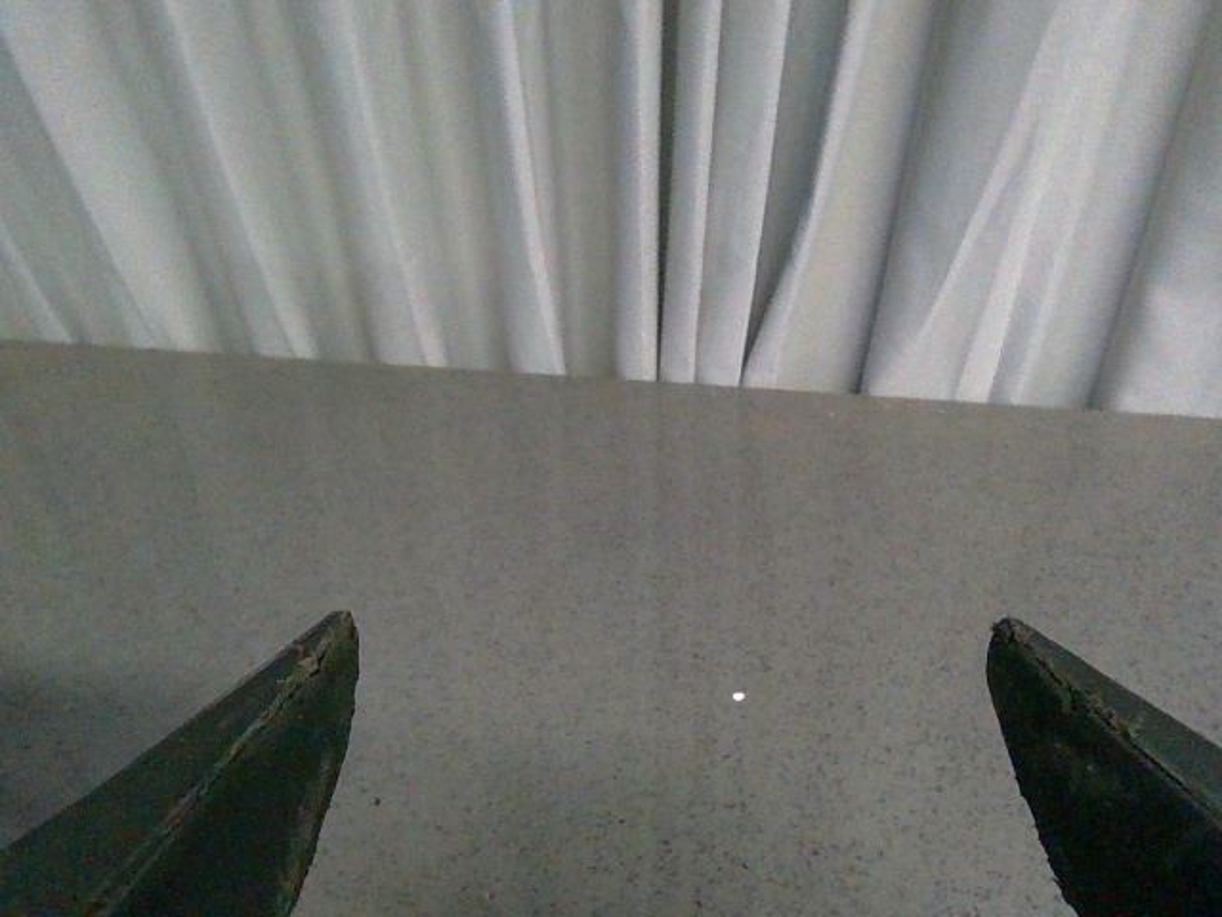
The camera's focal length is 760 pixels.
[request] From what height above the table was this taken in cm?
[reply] 30.1 cm
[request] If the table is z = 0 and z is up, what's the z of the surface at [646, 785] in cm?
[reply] 0.0 cm
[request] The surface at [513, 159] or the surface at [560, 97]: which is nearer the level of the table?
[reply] The surface at [513, 159]
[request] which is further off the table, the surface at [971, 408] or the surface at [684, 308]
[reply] The surface at [684, 308]
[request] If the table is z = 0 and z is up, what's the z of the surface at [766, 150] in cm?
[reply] 20.2 cm
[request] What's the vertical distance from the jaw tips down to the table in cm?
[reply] 22.9 cm
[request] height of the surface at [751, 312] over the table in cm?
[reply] 6.8 cm
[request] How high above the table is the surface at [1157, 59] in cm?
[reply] 25.4 cm
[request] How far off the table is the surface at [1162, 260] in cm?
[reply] 12.6 cm
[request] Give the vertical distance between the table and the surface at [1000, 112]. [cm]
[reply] 22.9 cm
